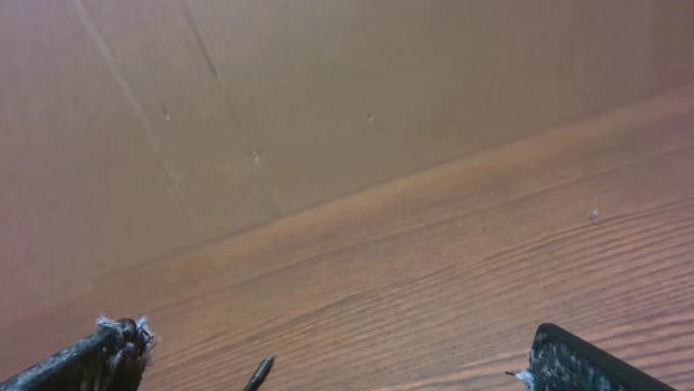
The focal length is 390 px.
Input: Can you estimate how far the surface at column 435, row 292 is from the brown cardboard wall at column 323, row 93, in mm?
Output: about 343 mm
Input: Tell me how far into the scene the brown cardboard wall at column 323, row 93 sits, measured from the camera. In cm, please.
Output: about 57.9 cm
